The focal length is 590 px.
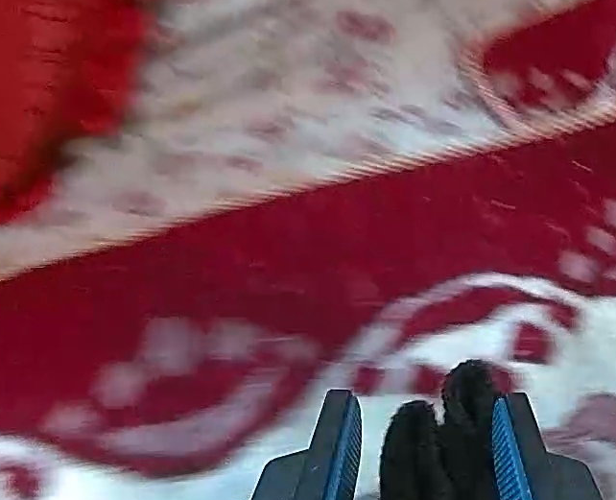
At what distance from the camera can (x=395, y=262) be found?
0.298m

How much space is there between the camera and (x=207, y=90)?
42.7 centimetres

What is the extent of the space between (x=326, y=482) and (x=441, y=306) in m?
0.200

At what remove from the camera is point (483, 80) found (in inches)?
17.80

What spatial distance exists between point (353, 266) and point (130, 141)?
22.5 cm

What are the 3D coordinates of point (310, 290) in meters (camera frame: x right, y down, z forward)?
(0.001, 0.019, 0.285)

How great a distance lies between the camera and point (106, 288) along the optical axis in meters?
0.285

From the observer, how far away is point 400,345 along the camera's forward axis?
0.267 m

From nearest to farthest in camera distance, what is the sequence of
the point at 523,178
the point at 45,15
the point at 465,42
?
the point at 45,15, the point at 523,178, the point at 465,42

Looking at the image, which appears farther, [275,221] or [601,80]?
[601,80]

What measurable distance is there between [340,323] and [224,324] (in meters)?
0.054

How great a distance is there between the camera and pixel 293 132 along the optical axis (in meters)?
0.432

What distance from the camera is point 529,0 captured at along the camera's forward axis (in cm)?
47.9

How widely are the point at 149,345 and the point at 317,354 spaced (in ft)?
0.256

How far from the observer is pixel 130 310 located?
276 mm

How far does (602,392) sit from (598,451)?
0.031 meters

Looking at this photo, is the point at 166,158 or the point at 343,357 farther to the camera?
the point at 166,158

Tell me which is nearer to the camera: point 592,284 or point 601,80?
point 592,284

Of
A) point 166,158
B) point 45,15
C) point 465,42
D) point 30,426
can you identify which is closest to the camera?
point 30,426

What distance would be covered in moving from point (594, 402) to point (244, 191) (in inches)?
9.27

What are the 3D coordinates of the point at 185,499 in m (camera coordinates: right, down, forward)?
(-0.053, 0.099, 0.221)

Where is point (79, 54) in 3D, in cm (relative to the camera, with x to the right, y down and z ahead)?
(-14.1, -11.5, 32.3)

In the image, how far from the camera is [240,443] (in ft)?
0.764
